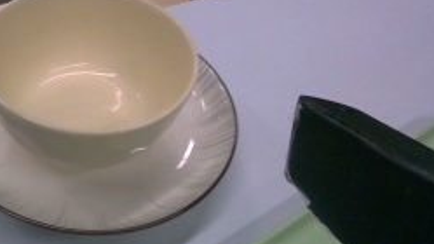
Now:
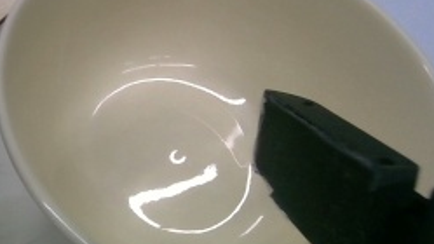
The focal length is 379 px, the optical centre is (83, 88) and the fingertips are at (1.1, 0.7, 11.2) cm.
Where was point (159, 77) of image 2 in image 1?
[71, 69]
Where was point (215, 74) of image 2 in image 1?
[105, 66]
